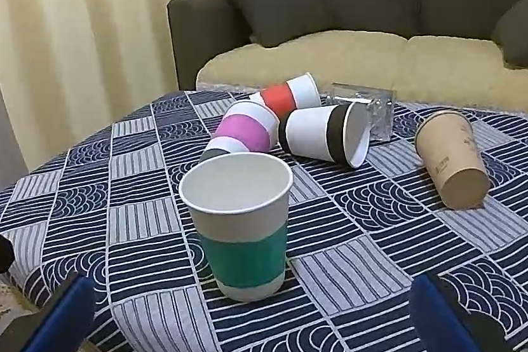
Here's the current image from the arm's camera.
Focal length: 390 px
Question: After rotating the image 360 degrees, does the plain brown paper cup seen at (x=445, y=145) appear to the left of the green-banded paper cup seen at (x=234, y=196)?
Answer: no

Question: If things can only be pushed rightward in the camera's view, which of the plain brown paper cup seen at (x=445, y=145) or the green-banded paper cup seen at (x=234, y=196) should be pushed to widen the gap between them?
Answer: the plain brown paper cup

